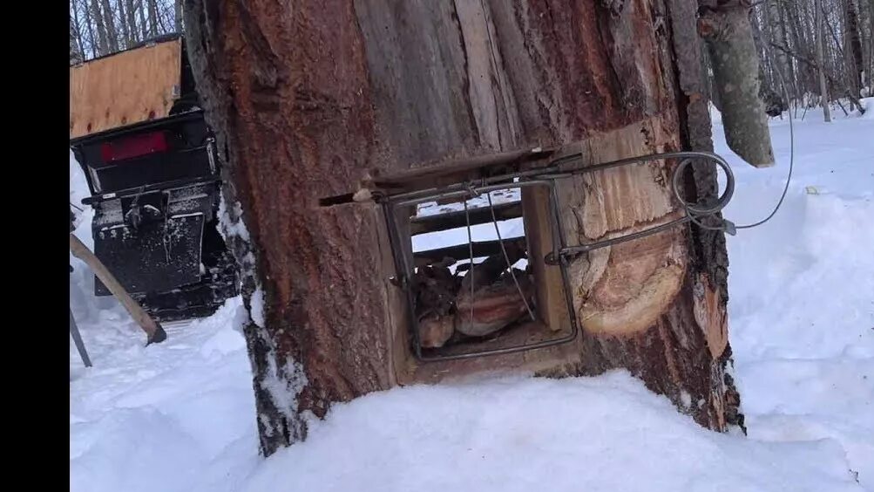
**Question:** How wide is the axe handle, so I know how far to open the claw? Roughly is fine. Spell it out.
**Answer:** four centimetres

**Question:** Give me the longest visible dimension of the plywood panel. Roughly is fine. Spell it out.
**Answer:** forty-six centimetres

